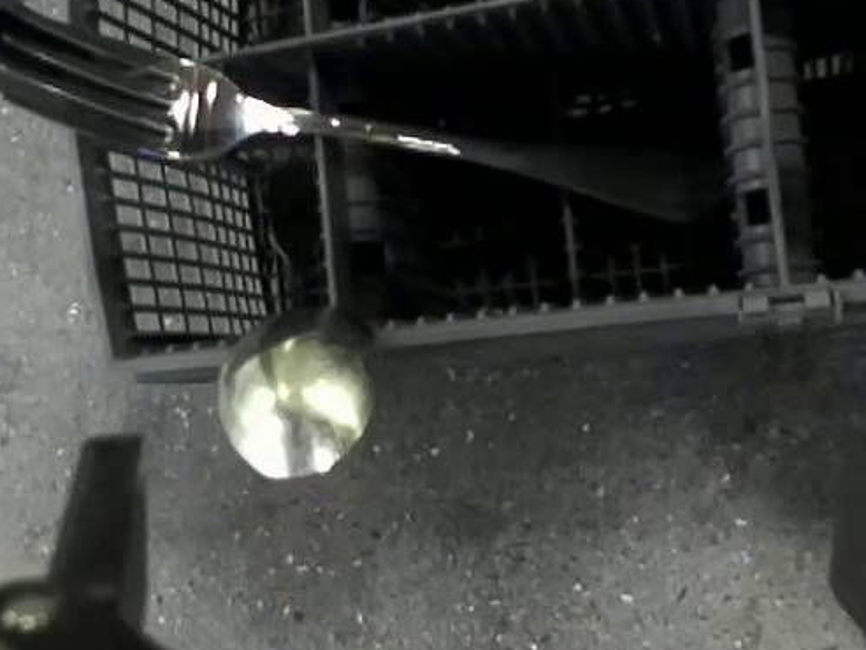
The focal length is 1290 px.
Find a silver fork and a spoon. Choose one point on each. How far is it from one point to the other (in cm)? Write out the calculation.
Silver fork: pixel (262, 120), depth ≈ 31.1 cm
Spoon: pixel (299, 406), depth ≈ 28.5 cm
Gap in the image plane ≈ 6.8 cm
Depth gap = 31.1 − 28.5 = 2.6 cm
Straight-line distance = √(gap in the image plane² + depth gap²) = √(6.8² + 2.6²) = 7.3 cm
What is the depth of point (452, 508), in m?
0.412
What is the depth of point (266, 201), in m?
0.414
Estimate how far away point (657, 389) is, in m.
0.389
